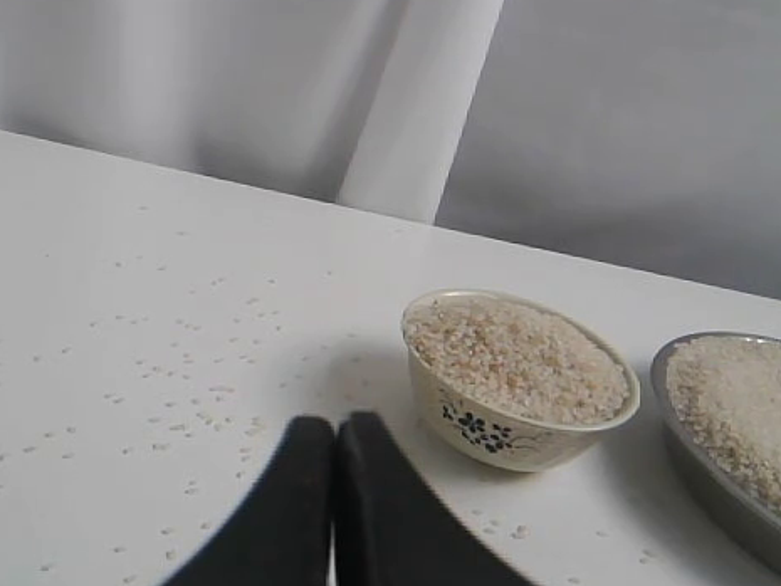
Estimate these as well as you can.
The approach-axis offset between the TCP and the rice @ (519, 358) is 11.9 inches.
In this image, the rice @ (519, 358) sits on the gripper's right.
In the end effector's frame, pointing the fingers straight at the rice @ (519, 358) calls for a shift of 4.0 inches right and 4.7 inches down.
